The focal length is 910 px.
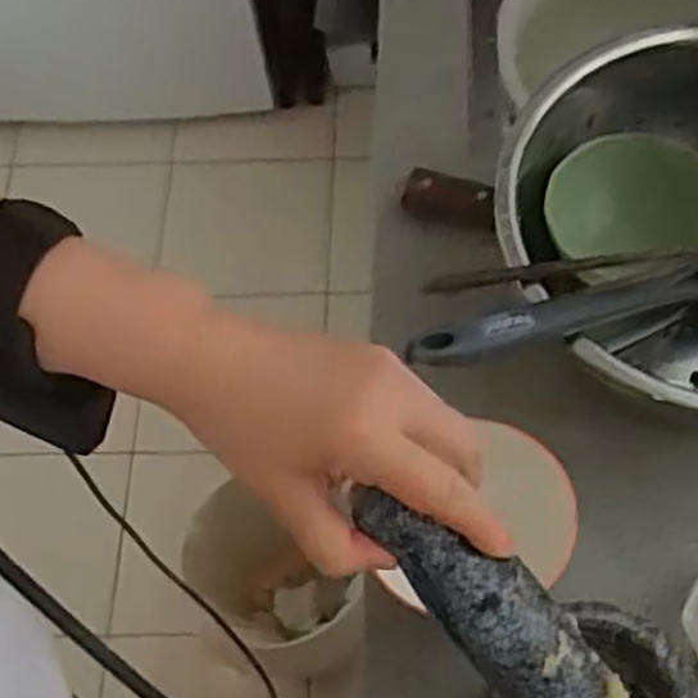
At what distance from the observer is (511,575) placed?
1.155 feet

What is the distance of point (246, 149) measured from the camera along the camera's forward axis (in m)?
1.787

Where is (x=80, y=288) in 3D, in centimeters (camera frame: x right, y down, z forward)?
(-9.4, -1.8, 34.3)

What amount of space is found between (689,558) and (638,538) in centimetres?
3.4

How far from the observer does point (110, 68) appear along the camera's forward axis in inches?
66.37

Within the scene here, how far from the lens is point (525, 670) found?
0.349 meters

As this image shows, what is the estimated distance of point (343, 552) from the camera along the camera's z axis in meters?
0.344

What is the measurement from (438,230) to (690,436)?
23.0 centimetres

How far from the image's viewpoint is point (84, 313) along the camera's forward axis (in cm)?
34.2

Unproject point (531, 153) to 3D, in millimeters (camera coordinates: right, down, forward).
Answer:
(118, -119, 605)

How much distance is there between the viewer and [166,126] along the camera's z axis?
1.815 meters

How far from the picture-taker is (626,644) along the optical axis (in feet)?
1.339

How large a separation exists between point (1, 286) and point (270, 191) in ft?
4.773

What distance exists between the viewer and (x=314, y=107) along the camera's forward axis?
187.1cm

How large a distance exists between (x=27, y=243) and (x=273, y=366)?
0.094m

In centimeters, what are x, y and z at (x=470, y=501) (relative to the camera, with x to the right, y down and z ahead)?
(4.6, 5.9, 33.7)
